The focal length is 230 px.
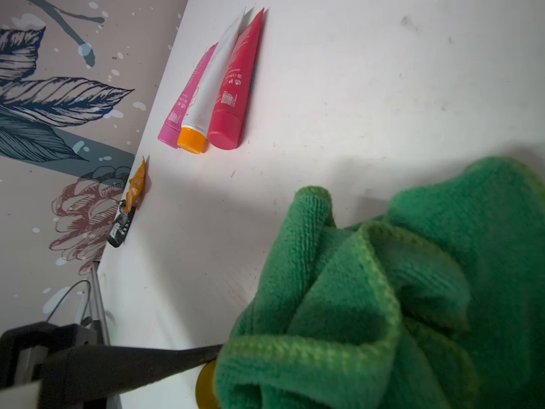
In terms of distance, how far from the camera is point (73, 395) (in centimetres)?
8.7

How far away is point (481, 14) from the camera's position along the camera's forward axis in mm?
84

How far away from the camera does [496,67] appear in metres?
0.078

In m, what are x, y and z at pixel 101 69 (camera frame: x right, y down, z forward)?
(-0.385, -0.285, 0.529)

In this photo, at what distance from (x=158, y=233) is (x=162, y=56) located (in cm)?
49.0

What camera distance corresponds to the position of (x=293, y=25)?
0.163 metres

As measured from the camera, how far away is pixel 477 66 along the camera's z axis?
8.2 centimetres

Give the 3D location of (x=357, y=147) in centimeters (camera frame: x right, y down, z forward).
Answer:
(4.2, -2.6, 11.2)

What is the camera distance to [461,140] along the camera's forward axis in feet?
0.269

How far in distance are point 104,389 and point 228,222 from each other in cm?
10.9

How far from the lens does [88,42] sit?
0.507 meters

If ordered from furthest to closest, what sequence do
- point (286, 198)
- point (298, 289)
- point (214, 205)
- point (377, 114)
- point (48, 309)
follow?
point (48, 309)
point (214, 205)
point (286, 198)
point (377, 114)
point (298, 289)

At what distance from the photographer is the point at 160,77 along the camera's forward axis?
576 millimetres

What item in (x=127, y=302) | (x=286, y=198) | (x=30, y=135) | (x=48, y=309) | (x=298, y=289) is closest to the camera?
(x=298, y=289)

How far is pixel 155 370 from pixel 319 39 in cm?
19.4

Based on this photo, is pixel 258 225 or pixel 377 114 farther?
pixel 258 225

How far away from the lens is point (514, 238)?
5.8 cm

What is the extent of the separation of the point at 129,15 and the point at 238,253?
63.4 centimetres

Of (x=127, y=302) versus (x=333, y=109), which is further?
(x=127, y=302)

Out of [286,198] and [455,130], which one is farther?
[286,198]

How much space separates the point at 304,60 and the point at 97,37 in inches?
23.45

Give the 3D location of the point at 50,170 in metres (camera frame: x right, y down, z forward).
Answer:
(-0.492, -0.071, 0.525)

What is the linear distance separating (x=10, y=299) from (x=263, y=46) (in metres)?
0.758
